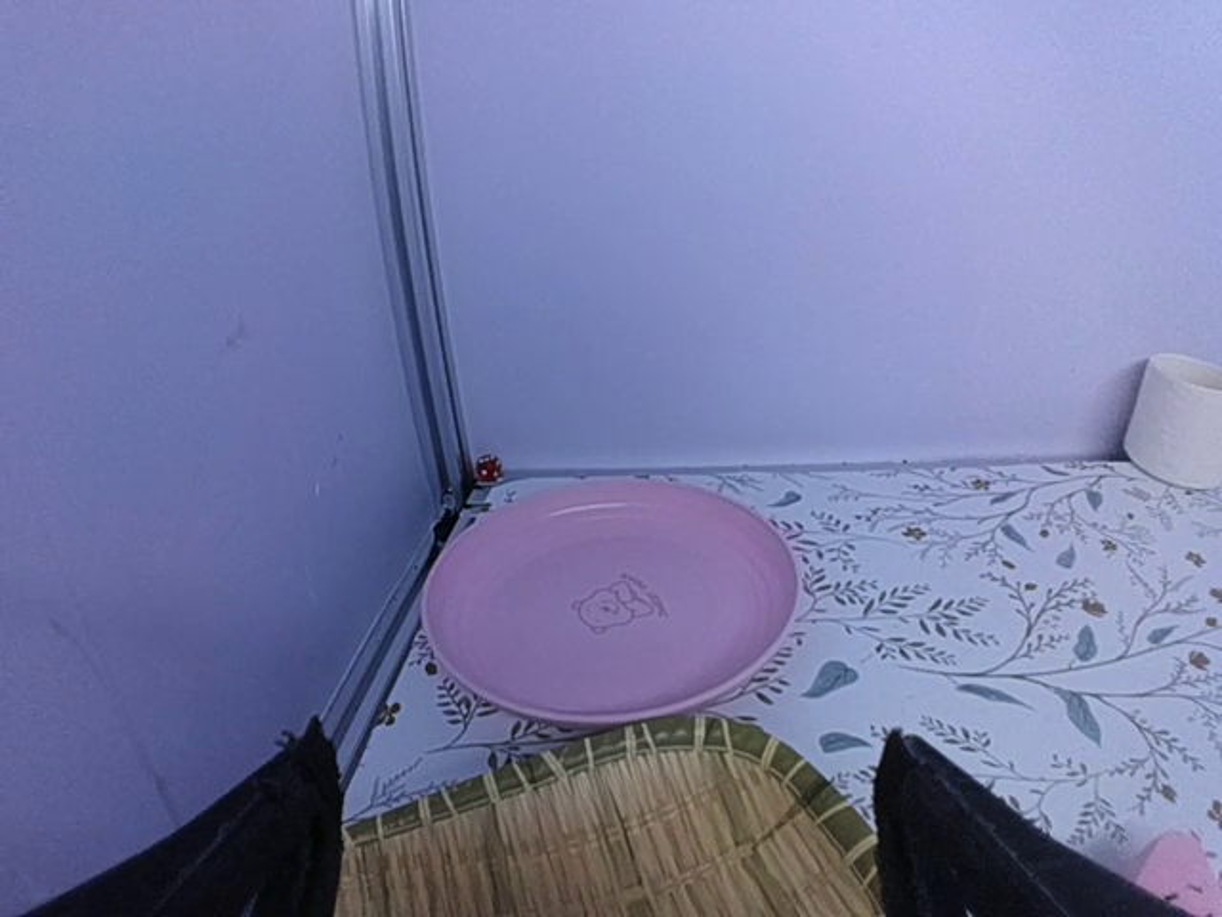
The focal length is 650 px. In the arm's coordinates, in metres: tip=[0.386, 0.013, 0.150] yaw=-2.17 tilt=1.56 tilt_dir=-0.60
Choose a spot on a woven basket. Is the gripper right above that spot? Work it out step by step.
Woven basket: pixel (701, 816)
Going straight down, the gripper lands: below the picture
Error right in the picture ~ 0.024 m
Error up in the picture ~ 0.071 m
Picture right, in the arm's axes = (cos(yaw), sin(yaw)) = (cos(-2.17), sin(-2.17)) = (-0.564, -0.826)
Picture up, in the arm's axes = (-sin(yaw), cos(yaw)) = (0.826, -0.564)
Move = error right * picture right + error up * picture up = 0.024 * (-0.564, -0.826) + 0.071 * (0.826, -0.564) = (0.045, -0.060) m
Target = tip + move = (0.386, 0.013) + (0.045, -0.060) = (0.431, -0.047) m
Distance to move = sqrt(0.045**2 + (-0.060)**2) = 0.075 m
Lined up (within 0.02 m)? 0.075 >= 0.02, so no
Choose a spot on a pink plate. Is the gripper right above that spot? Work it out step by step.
Pink plate: pixel (608, 602)
Going straight down, the gripper lands: below the picture
Error right in the picture ~ -0.011 m
Error up in the picture ~ 0.217 m
Picture right, in the arm's axes = (cos(yaw), sin(yaw)) = (cos(-2.17), sin(-2.17)) = (-0.564, -0.826)
Picture up, in the arm's axes = (-sin(yaw), cos(yaw)) = (0.826, -0.564)
Move = error right * picture right + error up * picture up = -0.011 * (-0.564, -0.826) + 0.217 * (0.826, -0.564) = (0.185, -0.113) m
Target = tip + move = (0.386, 0.013) + (0.185, -0.113) = (0.571, -0.100) m
Distance to move = sqrt(0.185**2 + (-0.113)**2) = 0.217 m
Lined up (within 0.02 m)? 0.217 >= 0.02, so no
